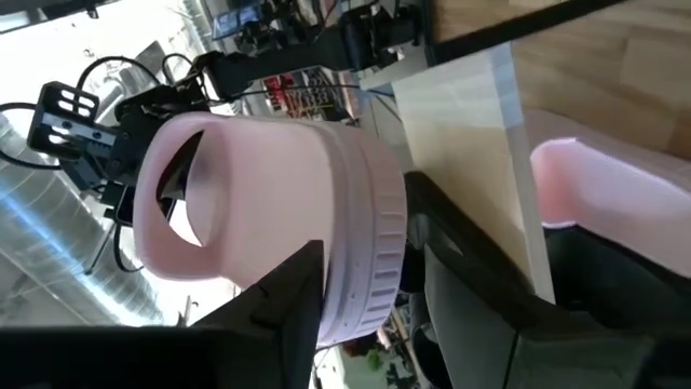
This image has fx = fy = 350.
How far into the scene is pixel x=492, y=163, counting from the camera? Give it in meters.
0.215 meters
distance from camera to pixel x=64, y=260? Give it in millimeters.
2118 millimeters
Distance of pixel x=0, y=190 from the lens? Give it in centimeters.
184.8 centimeters
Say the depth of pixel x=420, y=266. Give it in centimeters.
33.2 centimeters
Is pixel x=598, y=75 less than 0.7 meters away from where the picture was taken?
Yep
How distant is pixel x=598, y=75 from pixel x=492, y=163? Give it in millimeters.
171 millimeters
